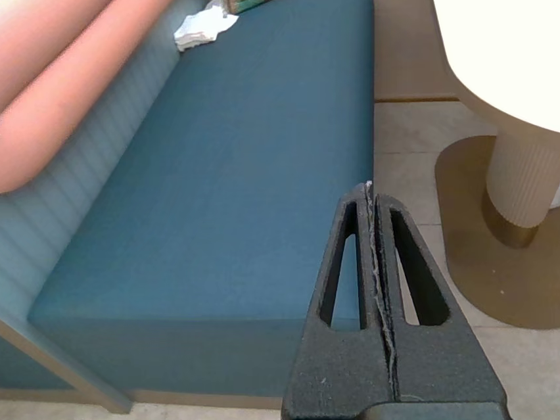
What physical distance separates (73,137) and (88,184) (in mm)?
79

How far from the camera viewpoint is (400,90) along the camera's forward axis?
5.287 feet

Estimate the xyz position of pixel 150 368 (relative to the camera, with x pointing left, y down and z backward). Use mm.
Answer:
(209, 260, -721)

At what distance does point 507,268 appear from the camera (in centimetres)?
106.2

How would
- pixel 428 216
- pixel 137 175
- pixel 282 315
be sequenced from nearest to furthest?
pixel 282 315 → pixel 137 175 → pixel 428 216

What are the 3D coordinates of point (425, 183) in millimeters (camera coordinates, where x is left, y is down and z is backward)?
(-460, -82, -1323)

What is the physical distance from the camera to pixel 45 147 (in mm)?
586

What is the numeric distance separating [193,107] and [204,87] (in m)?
0.08

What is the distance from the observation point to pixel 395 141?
1.49 m

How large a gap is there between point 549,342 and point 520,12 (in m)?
0.78

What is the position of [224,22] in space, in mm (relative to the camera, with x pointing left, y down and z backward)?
(151, -517, -1217)

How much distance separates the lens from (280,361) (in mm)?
638

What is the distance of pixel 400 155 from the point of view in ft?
4.71

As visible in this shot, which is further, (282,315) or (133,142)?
(133,142)

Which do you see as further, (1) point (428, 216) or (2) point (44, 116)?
(1) point (428, 216)

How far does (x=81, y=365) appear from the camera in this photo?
72.8 centimetres

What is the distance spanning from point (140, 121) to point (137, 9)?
21.9cm

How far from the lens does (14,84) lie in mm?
563

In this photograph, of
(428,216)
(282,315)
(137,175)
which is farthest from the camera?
(428,216)

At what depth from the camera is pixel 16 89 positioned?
1.868ft

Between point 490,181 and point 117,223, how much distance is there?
35.78 inches

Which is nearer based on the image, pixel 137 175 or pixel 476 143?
pixel 137 175

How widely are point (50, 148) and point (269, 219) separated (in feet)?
0.99
